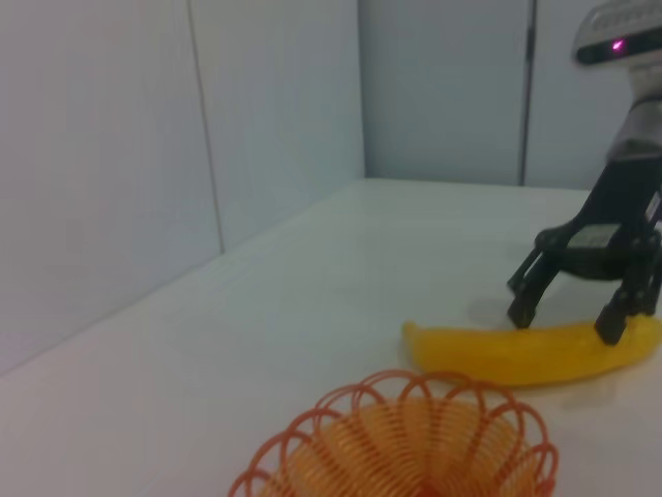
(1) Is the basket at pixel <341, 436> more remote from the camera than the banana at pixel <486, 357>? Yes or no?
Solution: No.
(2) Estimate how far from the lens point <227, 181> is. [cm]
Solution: Approx. 72.8 centimetres.
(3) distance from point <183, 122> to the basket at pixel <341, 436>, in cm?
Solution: Approx. 42.2 centimetres.
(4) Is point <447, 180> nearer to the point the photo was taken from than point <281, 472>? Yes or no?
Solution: No.
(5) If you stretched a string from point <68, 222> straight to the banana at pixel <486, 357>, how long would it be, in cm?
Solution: Approx. 36.4 centimetres.
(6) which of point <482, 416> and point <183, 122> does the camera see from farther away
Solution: Point <183, 122>.
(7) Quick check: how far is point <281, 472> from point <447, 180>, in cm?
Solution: Approx. 73.9 centimetres.
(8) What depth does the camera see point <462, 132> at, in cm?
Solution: Approx. 94.6 centimetres.
